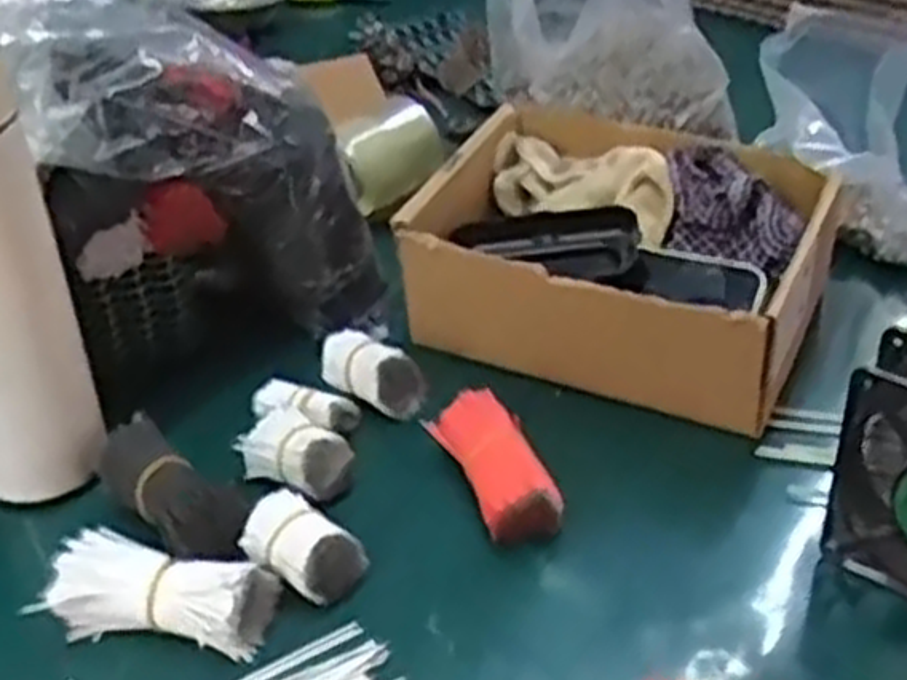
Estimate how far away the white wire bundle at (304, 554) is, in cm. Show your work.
Edge pixels: (251, 508), (356, 586)
Real size ≈ 6.1 cm
Apparent size = √((356 − 251)² + (586 − 508)²) = 131 px
Focal length ≈ 1180 px
Depth = focal length × real size ÷ apparent size = 1180 × 6.1 ÷ 131 = 54.9 cm
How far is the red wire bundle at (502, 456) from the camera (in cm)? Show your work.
Edge pixels: (458, 393), (546, 538)
Real size ≈ 8.7 cm
Apparent size = √((546 − 458)² + (538 − 393)²) = 170 px
Depth = focal length × real size ÷ apparent size = 1180 × 8.7 ÷ 170 = 60.4 cm
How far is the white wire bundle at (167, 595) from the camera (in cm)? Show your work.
Edge pixels: (50, 567), (273, 619)
Real size ≈ 10.2 cm
Apparent size = √((273 − 50)² + (619 − 567)²) = 229 px
Depth = focal length × real size ÷ apparent size = 1180 × 10.2 ÷ 229 = 52.6 cm
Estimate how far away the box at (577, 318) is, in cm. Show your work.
Edge pixels: (407, 202), (817, 313)
Real size ≈ 25.1 cm
Apparent size = √((817 − 407)² + (313 − 202)²) = 425 px
Depth = focal length × real size ÷ apparent size = 1180 × 25.1 ÷ 425 = 69.7 cm
